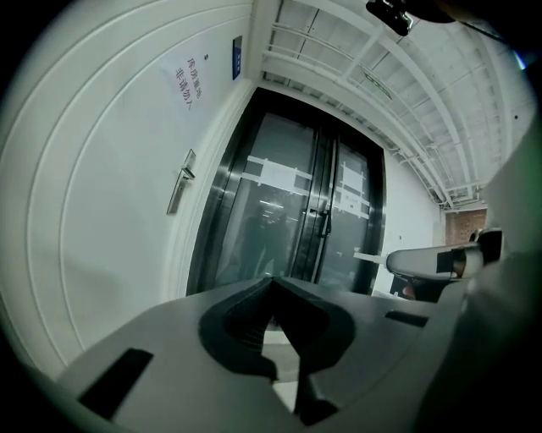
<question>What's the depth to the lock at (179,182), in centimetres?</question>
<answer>50.8 cm</answer>
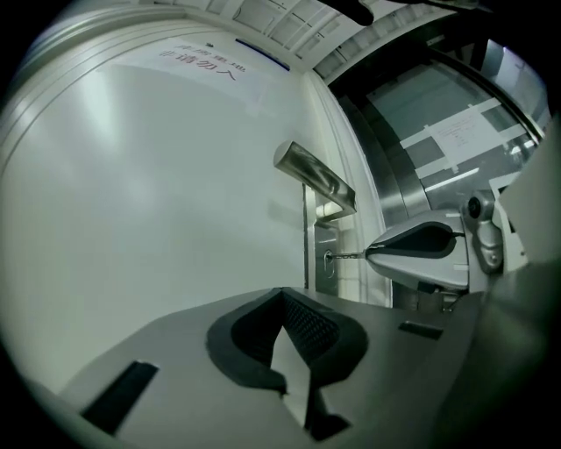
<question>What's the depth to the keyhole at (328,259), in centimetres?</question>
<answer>17.9 cm</answer>
